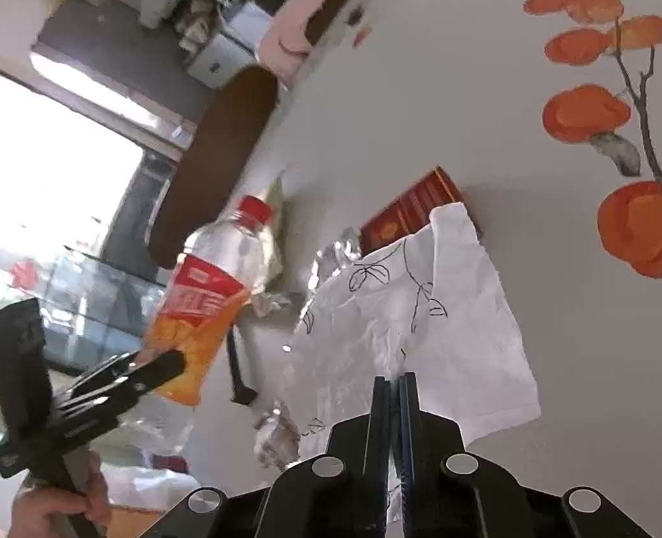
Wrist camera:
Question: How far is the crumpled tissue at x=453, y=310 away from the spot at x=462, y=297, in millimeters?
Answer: 5 millimeters

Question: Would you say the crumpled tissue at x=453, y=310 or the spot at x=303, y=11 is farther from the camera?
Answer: the spot at x=303, y=11

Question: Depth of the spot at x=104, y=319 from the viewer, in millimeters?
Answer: 2690 millimeters

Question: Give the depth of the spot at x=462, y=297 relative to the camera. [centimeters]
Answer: 13.2 centimeters

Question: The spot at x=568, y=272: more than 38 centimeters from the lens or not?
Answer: no

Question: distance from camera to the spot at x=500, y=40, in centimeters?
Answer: 30.0 centimeters

